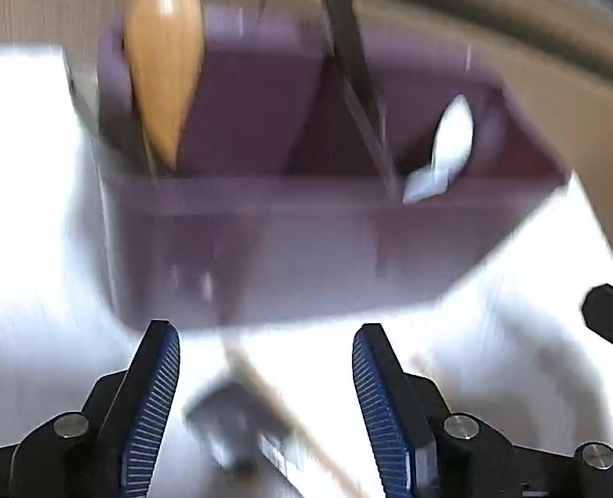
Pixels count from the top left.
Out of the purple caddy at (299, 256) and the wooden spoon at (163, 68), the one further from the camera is the purple caddy.
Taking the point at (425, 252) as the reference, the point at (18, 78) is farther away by five centimetres.
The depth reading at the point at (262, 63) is seventeen centimetres.
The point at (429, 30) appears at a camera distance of twenty-seven centimetres.
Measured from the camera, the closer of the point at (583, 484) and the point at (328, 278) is the point at (583, 484).
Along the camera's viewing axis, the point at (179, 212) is twelve centimetres out.
